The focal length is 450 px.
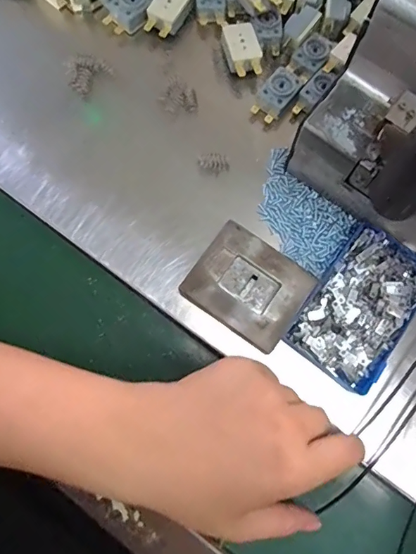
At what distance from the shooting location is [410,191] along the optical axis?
9.67 inches

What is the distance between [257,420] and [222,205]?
173 millimetres

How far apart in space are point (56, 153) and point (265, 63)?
0.198 meters

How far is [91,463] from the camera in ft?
0.833

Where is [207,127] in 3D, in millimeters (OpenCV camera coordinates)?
(-1, -130, 381)

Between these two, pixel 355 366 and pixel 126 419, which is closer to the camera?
pixel 126 419

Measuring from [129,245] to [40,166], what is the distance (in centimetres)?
10.1

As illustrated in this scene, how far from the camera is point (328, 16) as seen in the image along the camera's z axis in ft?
1.232

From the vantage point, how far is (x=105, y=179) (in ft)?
1.205

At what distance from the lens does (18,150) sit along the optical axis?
0.373 metres

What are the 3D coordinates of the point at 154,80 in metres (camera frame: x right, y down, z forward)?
(-0.047, -0.171, 0.382)

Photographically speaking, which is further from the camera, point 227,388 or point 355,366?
point 355,366

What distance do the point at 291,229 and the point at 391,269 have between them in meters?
0.083

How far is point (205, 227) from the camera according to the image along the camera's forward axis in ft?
1.172

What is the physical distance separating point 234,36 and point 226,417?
30.6 cm

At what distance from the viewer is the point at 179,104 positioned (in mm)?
380

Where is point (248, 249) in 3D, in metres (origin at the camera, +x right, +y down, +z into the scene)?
(0.029, -0.020, 0.327)

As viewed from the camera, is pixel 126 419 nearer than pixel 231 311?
Yes

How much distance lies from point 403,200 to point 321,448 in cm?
15.0

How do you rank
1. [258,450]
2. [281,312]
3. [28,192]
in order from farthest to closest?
[28,192] > [281,312] > [258,450]

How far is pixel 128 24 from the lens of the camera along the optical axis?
15.31 inches

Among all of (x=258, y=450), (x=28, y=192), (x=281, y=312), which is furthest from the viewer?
(x=28, y=192)

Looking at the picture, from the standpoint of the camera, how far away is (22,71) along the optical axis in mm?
387
